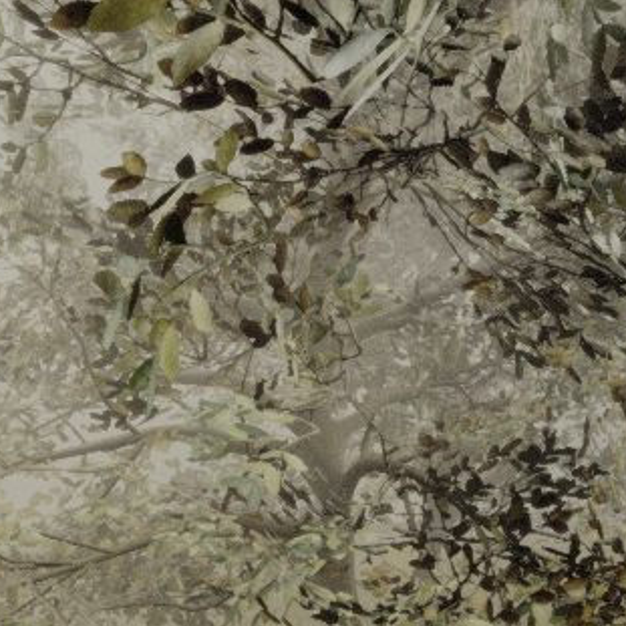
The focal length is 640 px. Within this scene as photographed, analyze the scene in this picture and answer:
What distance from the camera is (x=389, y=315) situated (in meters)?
7.80

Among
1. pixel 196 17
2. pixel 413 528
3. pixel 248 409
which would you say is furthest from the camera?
pixel 413 528

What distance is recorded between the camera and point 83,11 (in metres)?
1.51

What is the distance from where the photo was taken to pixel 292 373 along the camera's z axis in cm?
384

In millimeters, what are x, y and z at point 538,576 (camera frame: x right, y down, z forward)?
(1627, 1879, 4460)

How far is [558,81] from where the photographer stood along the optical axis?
5.56 metres

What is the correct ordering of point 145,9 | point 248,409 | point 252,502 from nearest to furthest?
point 145,9 < point 252,502 < point 248,409

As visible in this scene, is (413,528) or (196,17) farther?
(413,528)

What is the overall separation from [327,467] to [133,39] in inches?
194

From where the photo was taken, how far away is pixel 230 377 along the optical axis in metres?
8.22

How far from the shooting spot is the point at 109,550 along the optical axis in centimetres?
502

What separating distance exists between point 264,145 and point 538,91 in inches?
83.4

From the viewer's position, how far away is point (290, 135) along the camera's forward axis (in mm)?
1979

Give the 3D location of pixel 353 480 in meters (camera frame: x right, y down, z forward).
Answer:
(0.46, 1.69, 6.63)

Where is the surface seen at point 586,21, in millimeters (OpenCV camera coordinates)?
(1038, -1107, 2256)

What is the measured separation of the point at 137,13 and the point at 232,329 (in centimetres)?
388

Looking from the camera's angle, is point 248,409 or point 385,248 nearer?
point 248,409

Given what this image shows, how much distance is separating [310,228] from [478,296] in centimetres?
201

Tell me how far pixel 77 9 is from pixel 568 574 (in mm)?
3681

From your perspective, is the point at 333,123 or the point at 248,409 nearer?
the point at 333,123

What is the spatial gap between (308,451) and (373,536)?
262 cm

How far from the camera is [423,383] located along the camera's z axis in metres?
8.29

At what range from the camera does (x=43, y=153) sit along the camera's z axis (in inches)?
130
